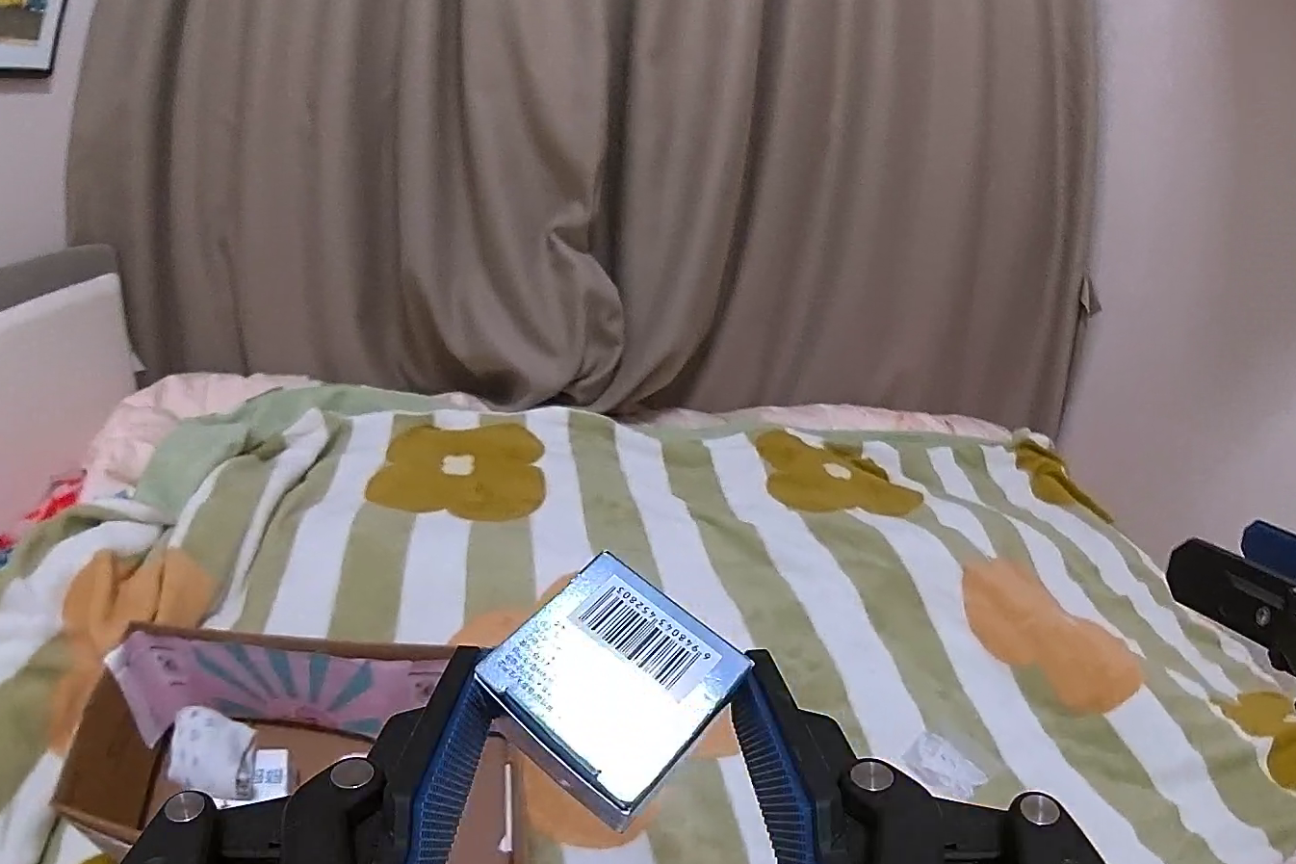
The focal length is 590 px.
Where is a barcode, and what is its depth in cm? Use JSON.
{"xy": [621, 620], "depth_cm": 10.4}
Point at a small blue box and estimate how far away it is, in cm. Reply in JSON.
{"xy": [610, 681], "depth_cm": 9.8}
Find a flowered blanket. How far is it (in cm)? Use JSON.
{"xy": [926, 586], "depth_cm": 59.0}
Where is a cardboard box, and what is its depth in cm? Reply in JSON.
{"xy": [305, 703], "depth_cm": 38.5}
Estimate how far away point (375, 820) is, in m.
0.07
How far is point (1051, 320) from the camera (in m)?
1.06
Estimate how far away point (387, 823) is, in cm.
6.8
